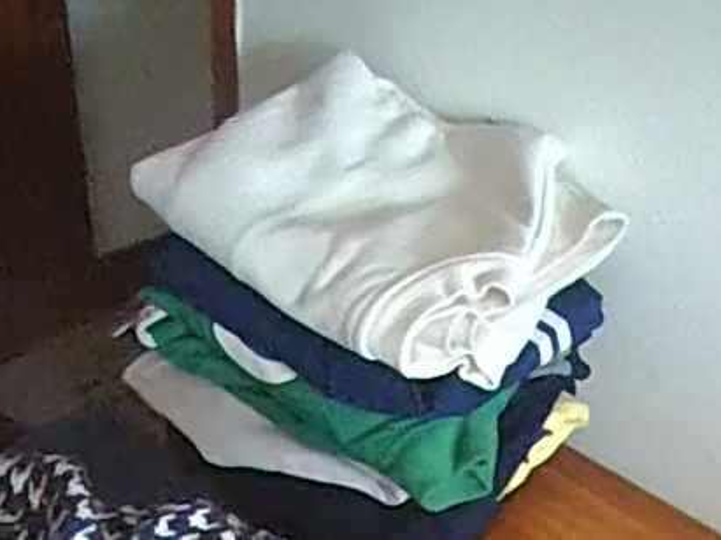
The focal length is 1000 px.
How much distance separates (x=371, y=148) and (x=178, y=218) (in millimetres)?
140

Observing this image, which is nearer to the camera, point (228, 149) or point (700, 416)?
point (228, 149)

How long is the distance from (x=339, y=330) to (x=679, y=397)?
0.321 meters

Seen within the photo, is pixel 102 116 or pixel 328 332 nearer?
pixel 328 332

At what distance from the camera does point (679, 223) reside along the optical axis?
0.693 meters

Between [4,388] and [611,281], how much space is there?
0.448 metres

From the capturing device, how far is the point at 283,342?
0.599m

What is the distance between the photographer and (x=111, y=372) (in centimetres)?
69.6

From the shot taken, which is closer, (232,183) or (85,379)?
(232,183)

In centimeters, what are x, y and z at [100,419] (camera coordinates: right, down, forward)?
(-17.2, 10.0, 66.8)

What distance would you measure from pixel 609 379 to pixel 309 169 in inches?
11.00

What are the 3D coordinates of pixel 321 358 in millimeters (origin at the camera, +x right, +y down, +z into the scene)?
(-22, 51, 575)

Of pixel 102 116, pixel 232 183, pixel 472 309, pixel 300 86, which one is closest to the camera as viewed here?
pixel 472 309

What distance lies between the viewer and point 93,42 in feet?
2.075

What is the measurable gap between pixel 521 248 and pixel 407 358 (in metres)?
0.093

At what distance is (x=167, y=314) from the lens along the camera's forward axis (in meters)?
0.655

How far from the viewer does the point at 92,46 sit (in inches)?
25.48

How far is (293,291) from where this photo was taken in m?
0.564

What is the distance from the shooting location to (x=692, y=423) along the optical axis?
2.438ft

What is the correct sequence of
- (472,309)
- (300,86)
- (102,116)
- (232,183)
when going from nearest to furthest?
(472,309) → (232,183) → (300,86) → (102,116)

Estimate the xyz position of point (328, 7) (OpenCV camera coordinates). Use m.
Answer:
(-0.020, -0.167, 0.637)

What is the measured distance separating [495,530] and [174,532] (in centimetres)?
37.0

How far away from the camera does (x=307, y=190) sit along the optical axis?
2.098 feet
